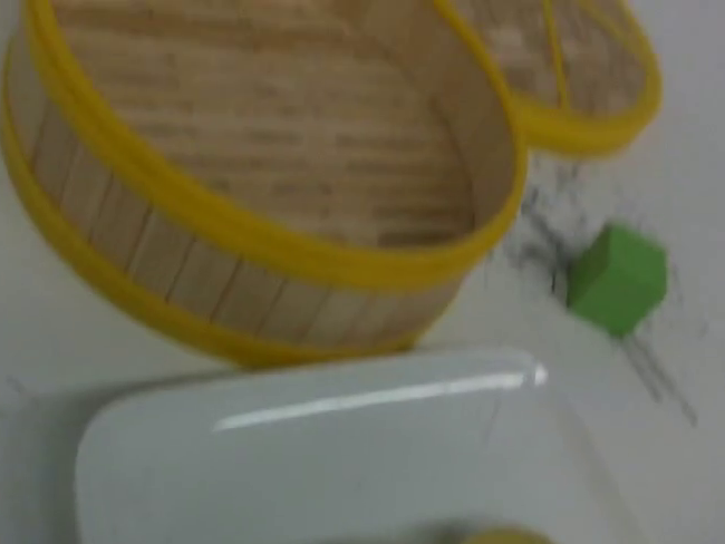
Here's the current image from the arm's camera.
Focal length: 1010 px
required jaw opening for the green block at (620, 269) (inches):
1.7
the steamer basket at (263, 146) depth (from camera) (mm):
442
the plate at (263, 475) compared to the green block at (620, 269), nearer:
plate
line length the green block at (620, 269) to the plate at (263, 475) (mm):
229
